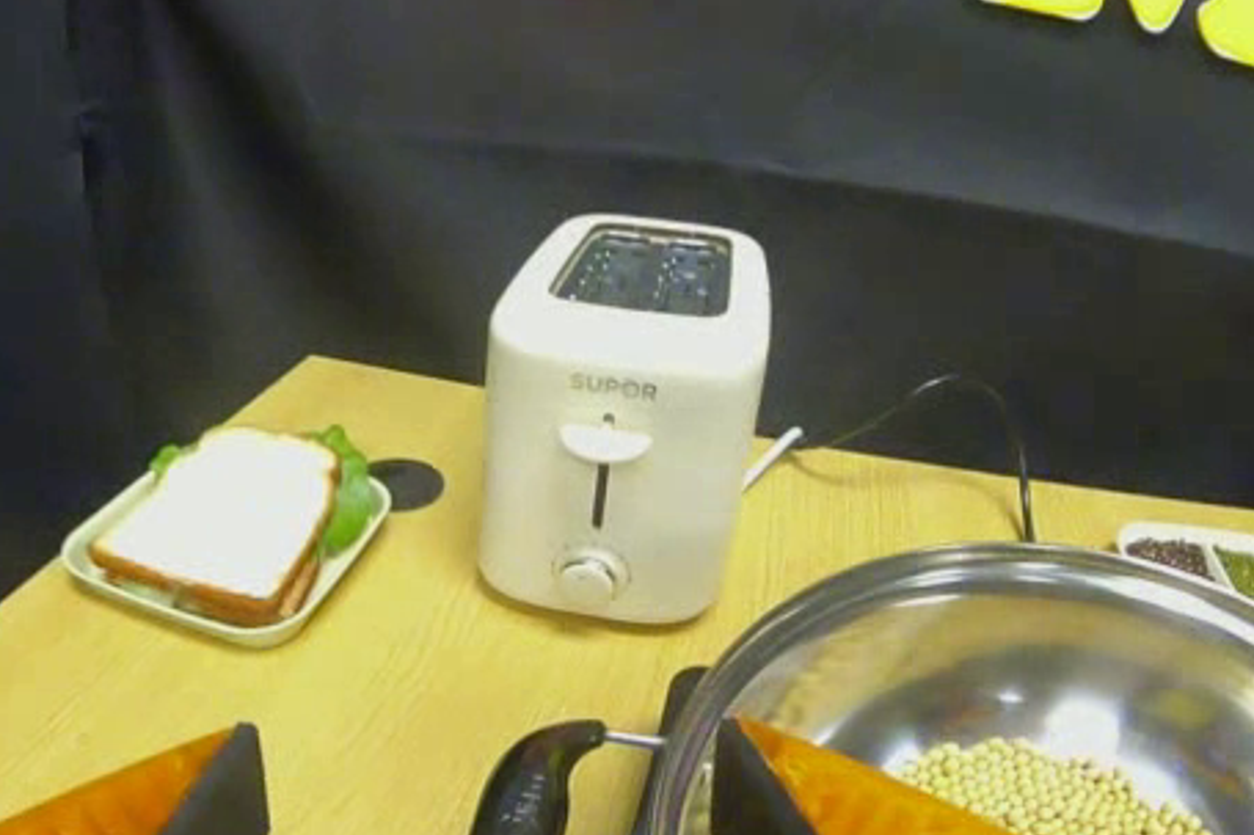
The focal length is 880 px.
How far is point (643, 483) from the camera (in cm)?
35.7
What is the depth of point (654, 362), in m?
0.341
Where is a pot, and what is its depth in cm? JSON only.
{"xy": [968, 643], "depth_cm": 29.8}
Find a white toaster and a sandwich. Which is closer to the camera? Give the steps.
White toaster: at (624, 340), depth ≈ 35.0 cm
Sandwich: at (246, 513), depth ≈ 42.1 cm
Depths: 35.0 < 42.1
Closer to the camera: white toaster
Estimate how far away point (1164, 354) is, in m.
0.575
